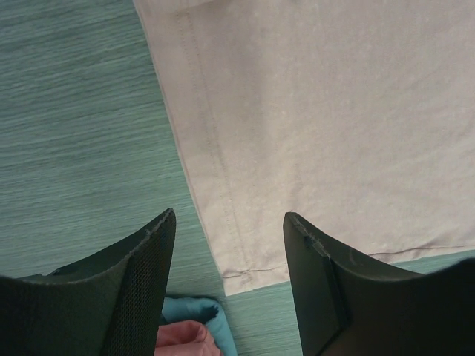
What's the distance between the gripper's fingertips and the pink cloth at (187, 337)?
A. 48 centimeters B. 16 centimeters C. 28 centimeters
B.
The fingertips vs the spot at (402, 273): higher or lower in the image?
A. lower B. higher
B.
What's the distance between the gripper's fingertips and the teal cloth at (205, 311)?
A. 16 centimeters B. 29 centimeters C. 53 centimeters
A.
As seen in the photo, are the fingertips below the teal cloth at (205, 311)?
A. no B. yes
A.
